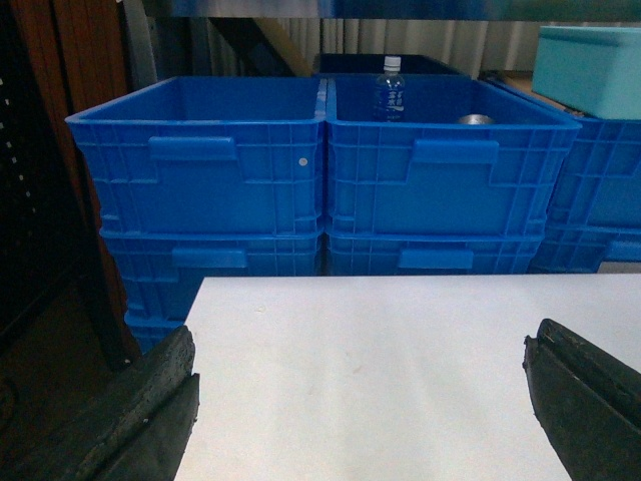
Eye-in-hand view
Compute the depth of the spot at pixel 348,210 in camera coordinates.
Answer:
around 55.4 centimeters
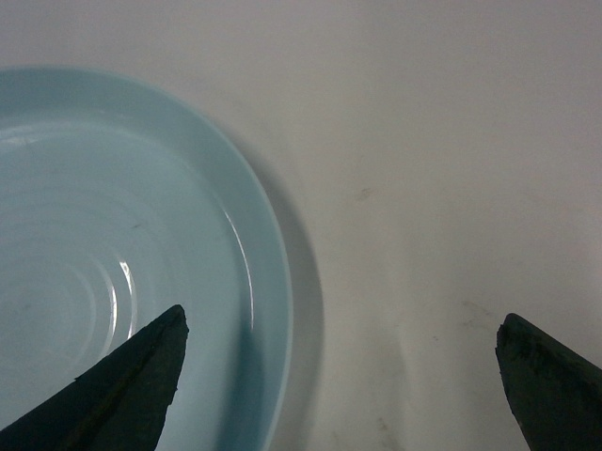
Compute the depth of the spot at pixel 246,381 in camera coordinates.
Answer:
around 12.6 centimeters
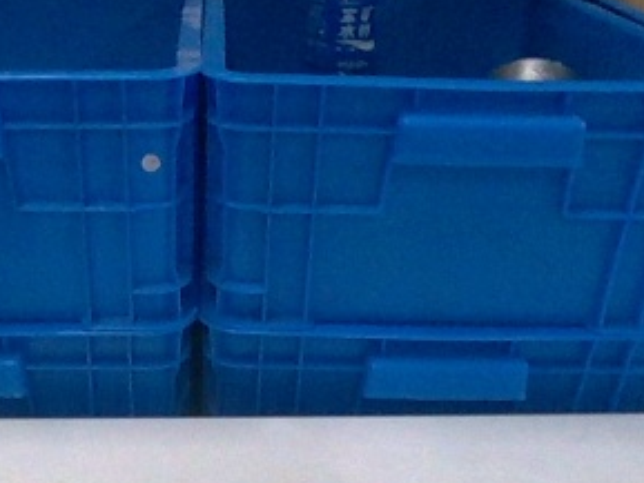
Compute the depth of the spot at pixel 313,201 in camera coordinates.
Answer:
around 53.7 centimeters
